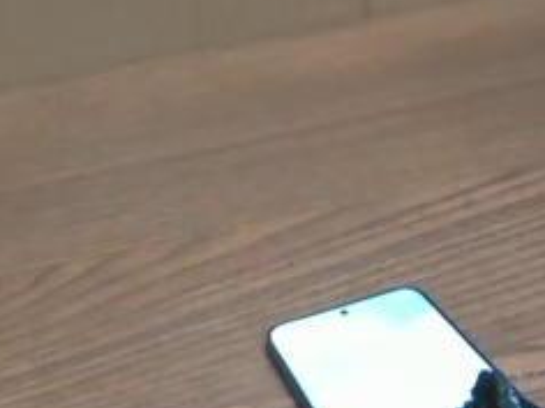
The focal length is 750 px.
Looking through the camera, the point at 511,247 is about 399 millimetres away.
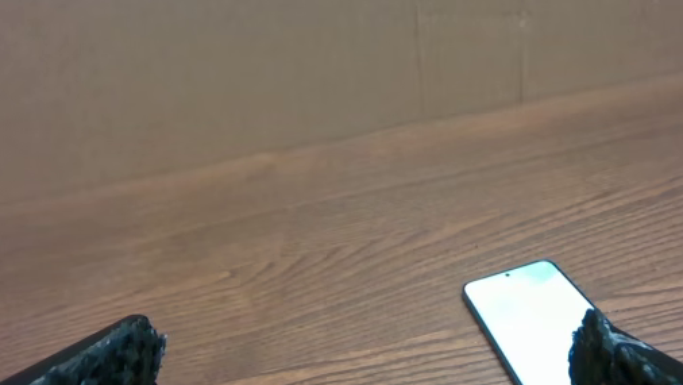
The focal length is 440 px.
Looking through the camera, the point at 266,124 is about 613 millimetres away.
